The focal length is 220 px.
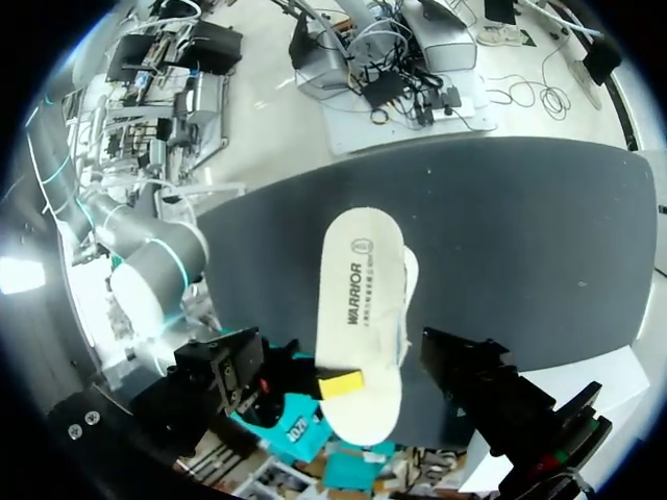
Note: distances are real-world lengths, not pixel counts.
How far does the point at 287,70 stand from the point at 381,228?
1.580 meters

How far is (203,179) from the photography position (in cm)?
172.8

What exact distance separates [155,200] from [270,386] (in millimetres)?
1232

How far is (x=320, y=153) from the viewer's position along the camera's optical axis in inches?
44.16

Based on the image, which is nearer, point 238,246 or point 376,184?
point 376,184

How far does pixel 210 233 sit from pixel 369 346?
22.34 inches

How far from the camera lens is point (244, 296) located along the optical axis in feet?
1.746

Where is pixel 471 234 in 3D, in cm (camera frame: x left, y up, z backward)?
(-17.8, 2.9, -25.8)

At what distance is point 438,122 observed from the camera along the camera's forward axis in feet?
2.394

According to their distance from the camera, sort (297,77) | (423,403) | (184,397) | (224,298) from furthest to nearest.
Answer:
(297,77)
(224,298)
(423,403)
(184,397)

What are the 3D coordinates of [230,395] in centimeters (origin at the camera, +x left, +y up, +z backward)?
(4.2, -5.4, -6.5)

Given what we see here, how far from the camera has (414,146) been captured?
26.4 centimetres

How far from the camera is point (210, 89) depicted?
1.188 m

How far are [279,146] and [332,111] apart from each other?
458mm

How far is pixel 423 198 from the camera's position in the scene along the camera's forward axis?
0.278 meters

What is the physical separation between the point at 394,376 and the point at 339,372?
5.0 cm

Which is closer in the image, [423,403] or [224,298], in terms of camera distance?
[423,403]

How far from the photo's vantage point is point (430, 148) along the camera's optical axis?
0.833ft

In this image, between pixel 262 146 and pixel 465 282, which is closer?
pixel 465 282

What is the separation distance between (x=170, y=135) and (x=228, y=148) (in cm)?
78.7

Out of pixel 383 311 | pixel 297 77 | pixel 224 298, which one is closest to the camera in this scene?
pixel 383 311

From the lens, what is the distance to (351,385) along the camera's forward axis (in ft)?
0.577

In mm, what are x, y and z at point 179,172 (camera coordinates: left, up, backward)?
(1840, 967, -1906)
